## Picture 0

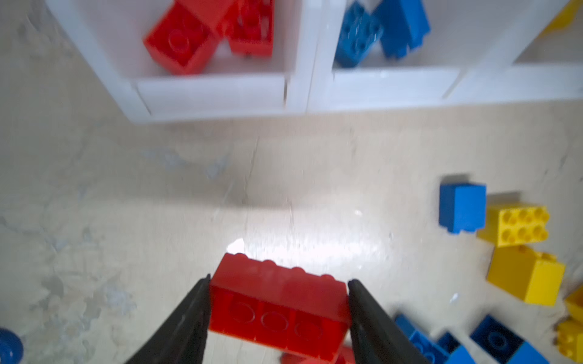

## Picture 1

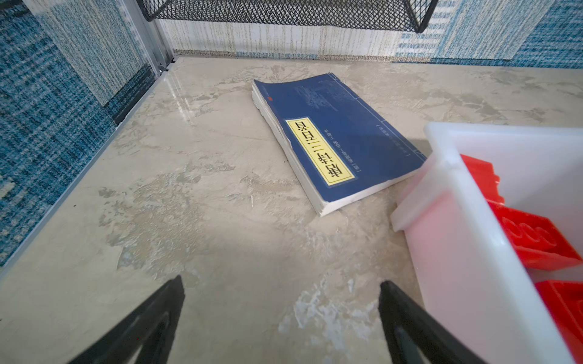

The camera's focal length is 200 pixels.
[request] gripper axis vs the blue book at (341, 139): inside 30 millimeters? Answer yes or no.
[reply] no
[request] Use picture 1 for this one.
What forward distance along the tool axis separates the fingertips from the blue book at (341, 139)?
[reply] 151 millimeters
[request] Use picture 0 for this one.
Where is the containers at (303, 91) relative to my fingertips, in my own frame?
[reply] right by 15 millimeters, up by 74 millimeters, forward by 80 millimeters
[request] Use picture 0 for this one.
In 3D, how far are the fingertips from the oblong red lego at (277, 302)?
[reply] 7 millimeters
